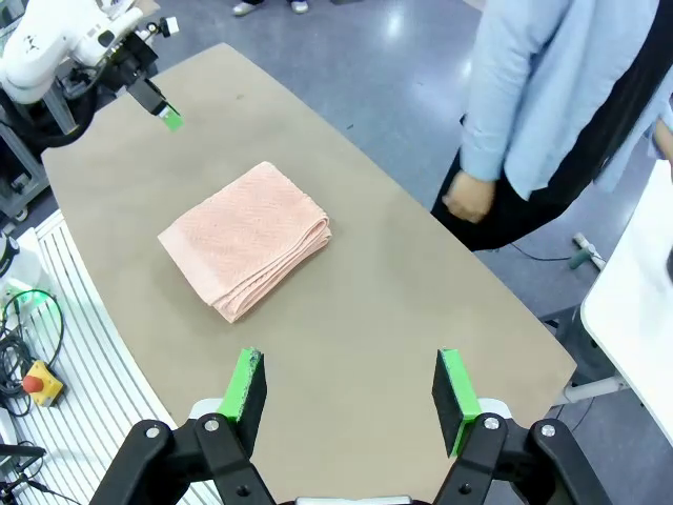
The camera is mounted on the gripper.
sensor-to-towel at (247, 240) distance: 0.63 m
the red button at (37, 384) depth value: 0.59 m
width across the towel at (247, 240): 0.25 m
